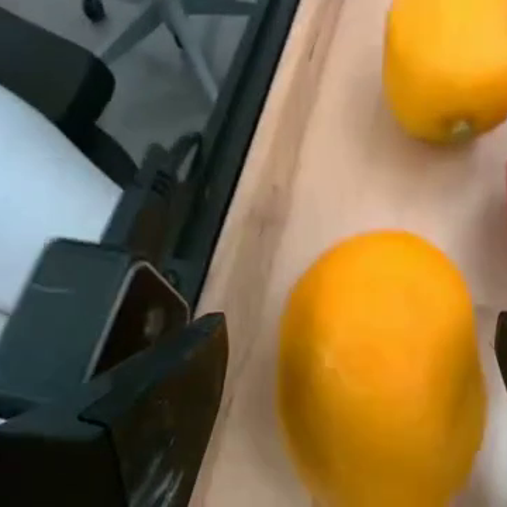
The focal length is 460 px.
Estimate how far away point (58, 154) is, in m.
0.40
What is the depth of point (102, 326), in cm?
10.7
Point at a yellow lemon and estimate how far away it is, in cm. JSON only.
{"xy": [380, 395], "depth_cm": 10.4}
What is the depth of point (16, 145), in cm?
37.6
